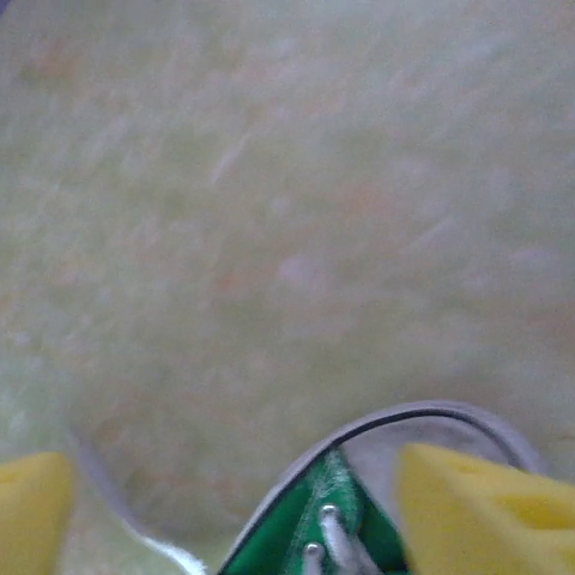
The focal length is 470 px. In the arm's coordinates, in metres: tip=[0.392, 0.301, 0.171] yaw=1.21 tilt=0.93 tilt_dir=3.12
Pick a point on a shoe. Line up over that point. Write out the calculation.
Shoe: at (331, 520)
Where the gripper would land: (351, 481)
Gap right in the picture: about -0.010 m
Gap up in the picture: about -0.014 m
Picture right, in the arm's axes = (cos(yaw), sin(yaw)) = (cos(1.21), sin(1.21)) = (0.353, 0.936)
Picture up, in the arm's axes = (-sin(yaw), cos(yaw)) = (-0.936, 0.353)
Move = gap right * picture right + gap up * picture up = -0.010 * (0.353, 0.936) + (-0.014) * (-0.936, 0.353) = (0.010, -0.014) m
Goal = tip + move = (0.392, 0.301) + (0.010, -0.014) = (0.402, 0.287) m
Length of the move = sqrt(0.010^2 + (-0.014)^2) = 0.017 m
Already lined up (within 0.02 m)? 0.017 < 0.02, so yes
